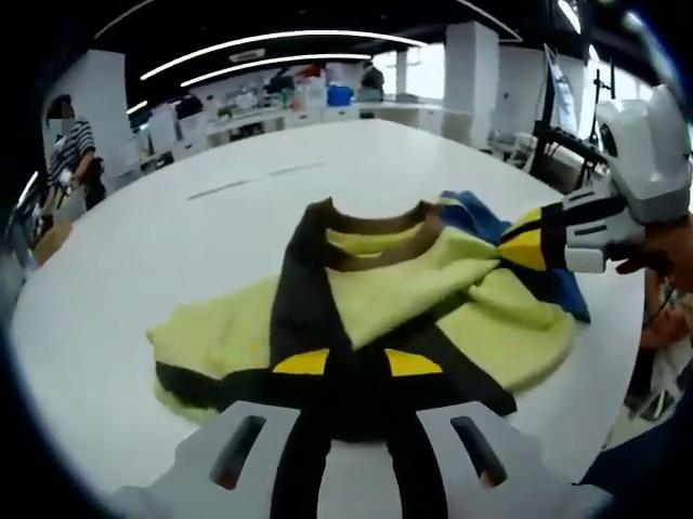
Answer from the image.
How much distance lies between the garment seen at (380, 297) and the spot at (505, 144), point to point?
Close to 326.9 centimetres.

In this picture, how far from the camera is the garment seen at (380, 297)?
Approximately 15.2 centimetres.

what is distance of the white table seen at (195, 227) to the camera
I'd say 26.9 centimetres.

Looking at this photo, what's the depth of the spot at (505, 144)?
Somewhere near 230.4 centimetres.

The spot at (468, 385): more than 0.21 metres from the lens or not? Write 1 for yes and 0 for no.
0

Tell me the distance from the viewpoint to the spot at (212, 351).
Approximately 12.6 centimetres.

